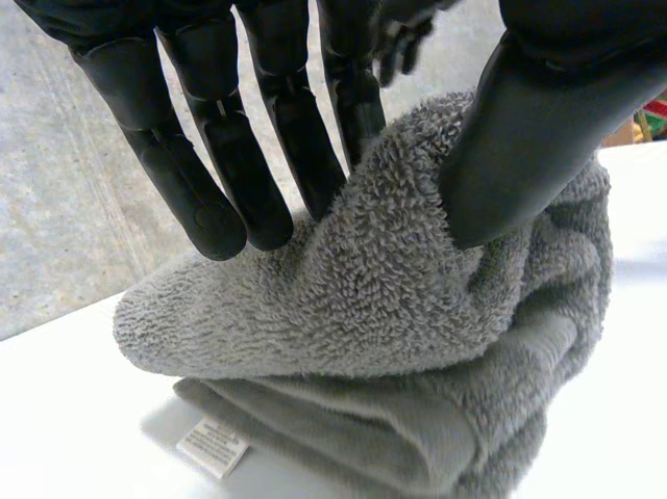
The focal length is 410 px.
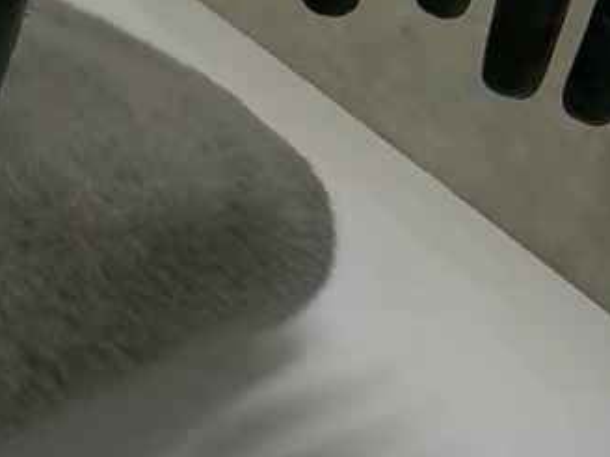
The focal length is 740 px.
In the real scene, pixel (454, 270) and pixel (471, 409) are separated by 172 mm, point to point.
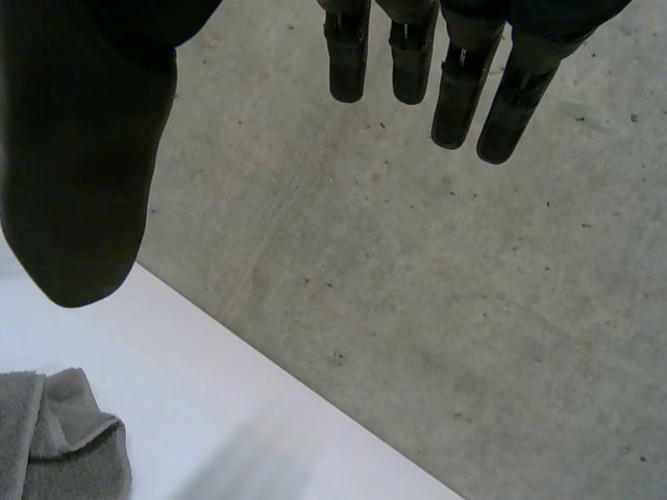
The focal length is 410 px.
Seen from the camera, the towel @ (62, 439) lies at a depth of 311 mm.
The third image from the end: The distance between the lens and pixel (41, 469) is 257 mm.
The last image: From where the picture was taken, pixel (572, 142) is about 563 mm away.
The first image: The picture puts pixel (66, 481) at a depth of 244 mm.
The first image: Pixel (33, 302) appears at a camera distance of 562 mm.
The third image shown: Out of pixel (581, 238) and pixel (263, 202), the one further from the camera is pixel (263, 202).
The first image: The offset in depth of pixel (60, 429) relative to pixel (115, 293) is -332 mm.
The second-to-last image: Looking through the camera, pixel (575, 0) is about 637 mm away.
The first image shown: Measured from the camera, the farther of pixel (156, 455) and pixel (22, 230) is pixel (22, 230).
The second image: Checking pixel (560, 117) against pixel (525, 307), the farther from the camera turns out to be pixel (560, 117).
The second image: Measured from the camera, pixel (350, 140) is 693 mm away.
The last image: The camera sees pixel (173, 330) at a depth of 630 mm.
